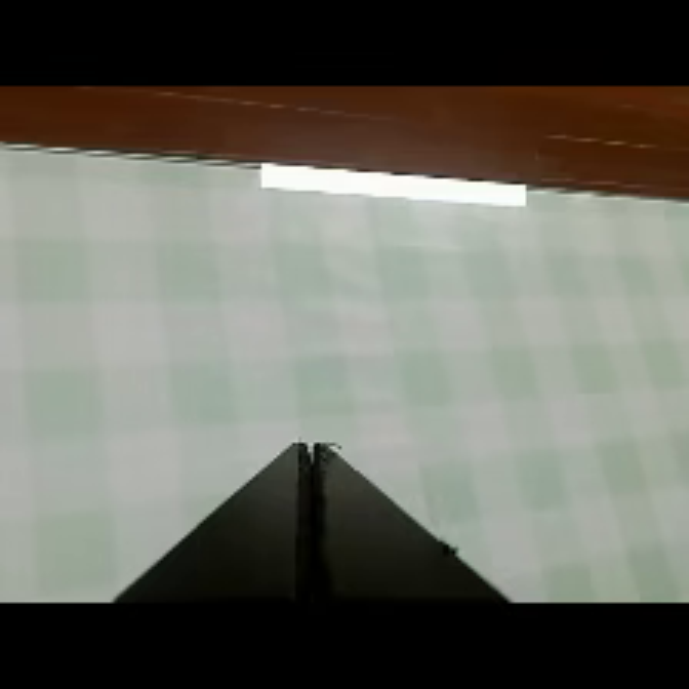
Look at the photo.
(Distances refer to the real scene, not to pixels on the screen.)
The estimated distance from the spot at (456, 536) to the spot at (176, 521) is 17.7 cm.
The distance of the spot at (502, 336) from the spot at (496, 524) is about 13.6 cm.
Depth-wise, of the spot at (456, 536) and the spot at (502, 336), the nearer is the spot at (456, 536).
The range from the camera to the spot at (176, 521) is 39.3 cm.
